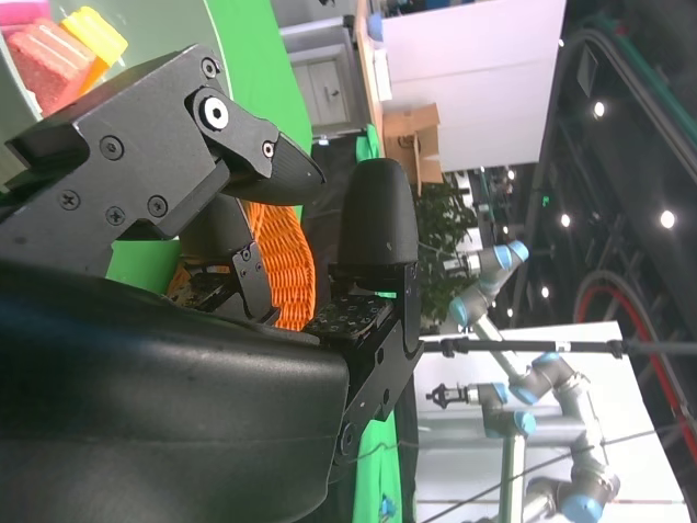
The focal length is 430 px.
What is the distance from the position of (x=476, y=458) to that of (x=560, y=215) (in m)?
4.67

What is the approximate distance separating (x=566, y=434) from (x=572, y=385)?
0.605 ft

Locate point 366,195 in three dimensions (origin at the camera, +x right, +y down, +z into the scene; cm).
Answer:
(0.6, -2.3, 15.0)

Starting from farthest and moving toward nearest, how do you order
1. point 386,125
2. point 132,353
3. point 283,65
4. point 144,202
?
point 386,125 > point 283,65 > point 144,202 > point 132,353

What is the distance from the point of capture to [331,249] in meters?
1.18

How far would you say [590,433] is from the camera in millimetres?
1524

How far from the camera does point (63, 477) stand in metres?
0.06

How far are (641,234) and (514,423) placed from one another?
345.1cm

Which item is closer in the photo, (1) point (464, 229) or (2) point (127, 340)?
(2) point (127, 340)

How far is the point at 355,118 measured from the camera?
7.713 ft

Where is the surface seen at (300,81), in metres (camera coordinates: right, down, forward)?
(-0.248, -0.935, 2.207)

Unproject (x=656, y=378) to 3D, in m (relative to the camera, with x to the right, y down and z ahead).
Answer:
(2.852, 1.085, 3.852)

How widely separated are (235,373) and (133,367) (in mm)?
18

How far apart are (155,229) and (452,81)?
8.704 ft

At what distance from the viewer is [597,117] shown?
430.9 centimetres

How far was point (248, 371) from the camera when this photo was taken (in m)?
0.08

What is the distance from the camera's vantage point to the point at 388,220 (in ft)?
0.47

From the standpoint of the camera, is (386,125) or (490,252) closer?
(490,252)

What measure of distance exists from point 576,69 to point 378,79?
3421mm

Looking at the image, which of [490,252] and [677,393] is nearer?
[490,252]

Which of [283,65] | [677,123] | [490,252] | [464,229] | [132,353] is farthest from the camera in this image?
[464,229]

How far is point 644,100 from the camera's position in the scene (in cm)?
323.9

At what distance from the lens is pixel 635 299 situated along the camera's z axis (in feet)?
13.78
